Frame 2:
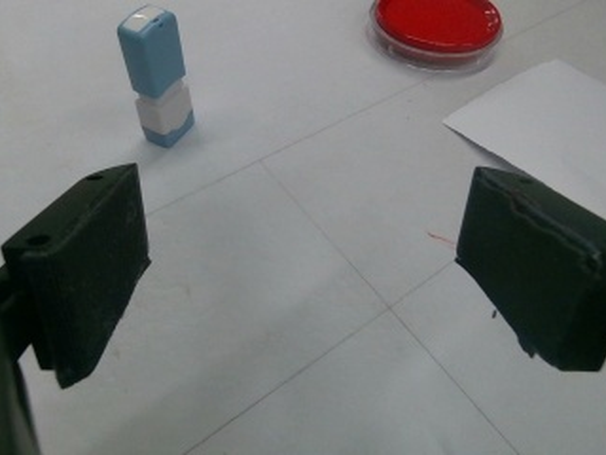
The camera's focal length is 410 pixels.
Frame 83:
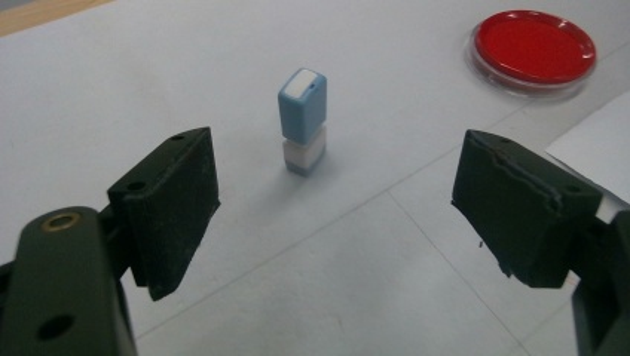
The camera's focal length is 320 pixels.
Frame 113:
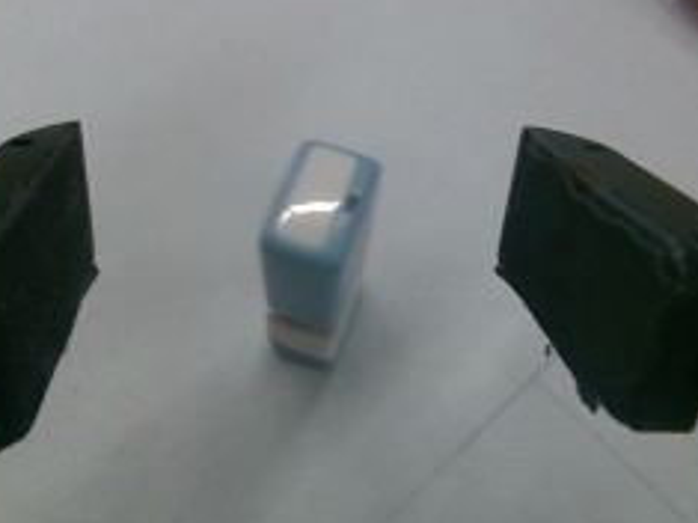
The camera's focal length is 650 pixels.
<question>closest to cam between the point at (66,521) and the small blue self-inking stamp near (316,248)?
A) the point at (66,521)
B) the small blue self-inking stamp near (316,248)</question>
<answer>B</answer>
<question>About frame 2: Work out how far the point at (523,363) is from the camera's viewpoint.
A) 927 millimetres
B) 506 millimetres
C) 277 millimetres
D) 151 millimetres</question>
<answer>D</answer>
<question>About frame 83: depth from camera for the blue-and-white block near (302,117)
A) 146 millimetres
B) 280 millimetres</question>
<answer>A</answer>
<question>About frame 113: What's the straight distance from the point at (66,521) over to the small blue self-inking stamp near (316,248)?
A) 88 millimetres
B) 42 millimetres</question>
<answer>A</answer>
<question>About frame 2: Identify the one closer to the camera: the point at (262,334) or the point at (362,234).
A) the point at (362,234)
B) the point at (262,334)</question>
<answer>B</answer>
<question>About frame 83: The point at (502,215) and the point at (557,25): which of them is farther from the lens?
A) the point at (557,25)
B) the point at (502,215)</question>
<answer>A</answer>
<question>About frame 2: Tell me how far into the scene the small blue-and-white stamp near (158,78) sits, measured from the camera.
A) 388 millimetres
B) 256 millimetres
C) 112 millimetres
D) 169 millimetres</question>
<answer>D</answer>
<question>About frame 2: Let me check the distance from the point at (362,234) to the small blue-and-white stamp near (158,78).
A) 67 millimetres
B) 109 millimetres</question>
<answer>B</answer>
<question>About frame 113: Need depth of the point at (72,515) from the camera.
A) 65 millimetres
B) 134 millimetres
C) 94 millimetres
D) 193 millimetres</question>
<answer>B</answer>
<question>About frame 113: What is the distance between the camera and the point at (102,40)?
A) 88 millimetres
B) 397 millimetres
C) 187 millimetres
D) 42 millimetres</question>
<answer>C</answer>
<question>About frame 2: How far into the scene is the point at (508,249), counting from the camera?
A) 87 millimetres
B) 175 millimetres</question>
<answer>A</answer>
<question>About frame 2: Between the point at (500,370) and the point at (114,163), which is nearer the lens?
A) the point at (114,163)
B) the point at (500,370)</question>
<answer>B</answer>
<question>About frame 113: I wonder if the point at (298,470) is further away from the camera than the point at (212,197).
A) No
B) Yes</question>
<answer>A</answer>
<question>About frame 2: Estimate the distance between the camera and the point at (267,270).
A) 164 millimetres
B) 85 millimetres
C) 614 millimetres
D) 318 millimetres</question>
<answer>A</answer>
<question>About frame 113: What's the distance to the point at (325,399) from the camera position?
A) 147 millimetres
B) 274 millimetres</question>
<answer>A</answer>
